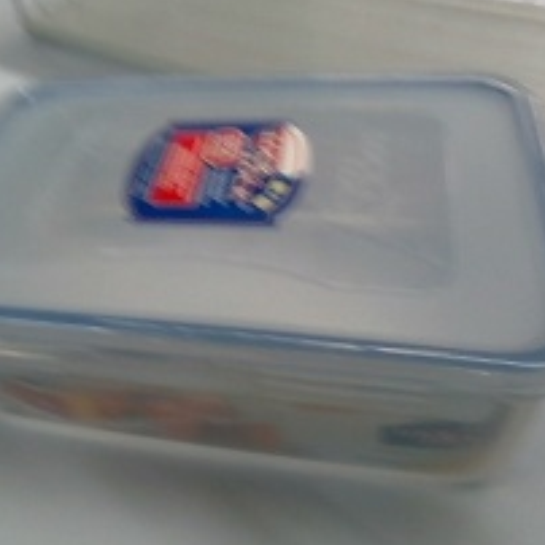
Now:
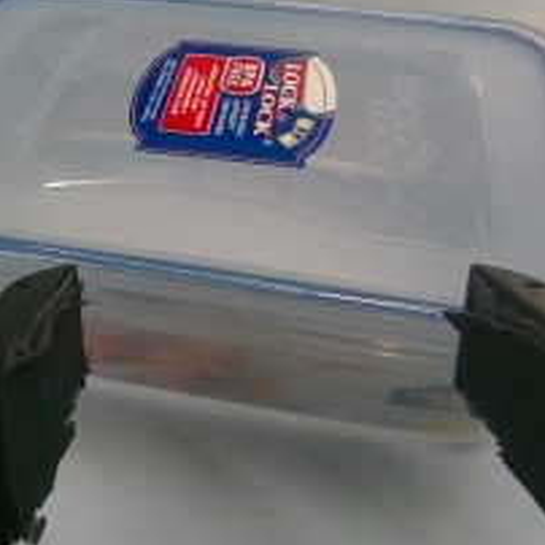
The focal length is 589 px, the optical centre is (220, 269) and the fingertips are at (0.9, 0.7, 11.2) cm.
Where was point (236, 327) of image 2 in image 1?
[216, 376]
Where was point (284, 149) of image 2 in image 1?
[259, 211]
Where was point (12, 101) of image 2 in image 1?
[26, 188]
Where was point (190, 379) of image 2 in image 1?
[193, 428]
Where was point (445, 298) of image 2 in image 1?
[409, 338]
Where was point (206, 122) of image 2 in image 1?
[189, 192]
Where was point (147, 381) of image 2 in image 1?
[158, 434]
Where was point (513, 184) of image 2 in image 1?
[477, 227]
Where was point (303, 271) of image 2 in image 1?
[276, 321]
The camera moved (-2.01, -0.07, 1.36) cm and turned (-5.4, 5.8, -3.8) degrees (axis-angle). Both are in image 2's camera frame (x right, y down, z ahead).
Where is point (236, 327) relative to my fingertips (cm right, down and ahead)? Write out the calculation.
In image 1: (216, 376)
Lens distortion: small
Without the rotation = (216, 376) rotated by (5.4, -5.8, 3.8) degrees = (151, 317)
Disparity in x = 151 - 236 = -85 px
Pixels from centre = 151 - 220 = -69 px
Depth = (focal length * move right - pixels from centre * move ahead) / disparity = (589 * (-2.01) - (-69) * 1.36) / (-85) = (-1183.89 - (-93.84)) / (-85) = -1090.05 / (-85) = 12.8 cm
Right of the camera = (x - centre x) * depth / focal length = (236 - 220) * 12.8 / 589 = 0.3 cm
Down from the camera = (y - centre y) * depth / focal length = (327 - 269) * 12.8 / 589 = 1.3 cm
Offset = (right, down, depth) - fingertips = (0.3, 1.3, 12.8) - (0.9, 0.7, 11.2) = (-0.6, 0.6, 1.6) cm
If I closed now, would that point be between the fingertips? maybe
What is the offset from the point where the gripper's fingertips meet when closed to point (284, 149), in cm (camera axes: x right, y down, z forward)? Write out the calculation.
In image 1: (259, 211)
Lens distortion: small
Without the rotation = (259, 211) rotated by (5.4, -5.8, 3.8) degrees = (205, 155)
Disparity in x = 205 - 284 = -79 px
Pixels from centre = 205 - 220 = -15 px
Depth = (focal length * move right - pixels from centre * move ahead) / disparity = (589 * (-2.01) - (-15) * 1.36) / (-79) = (-1183.89 - (-20.4)) / (-79) = -1163.49 / (-79) = 14.7 cm
Right of the camera = (x - centre x) * depth / focal length = (284 - 220) * 14.7 / 589 = 1.6 cm
Down from the camera = (y - centre y) * depth / focal length = (149 - 269) * 14.7 / 589 = -3.0 cm
Offset = (right, down, depth) - fingertips = (1.6, -3.0, 14.7) - (0.9, 0.7, 11.2) = (0.7, -3.7, 3.5) cm
If I closed now, would that point be between the fingertips? no
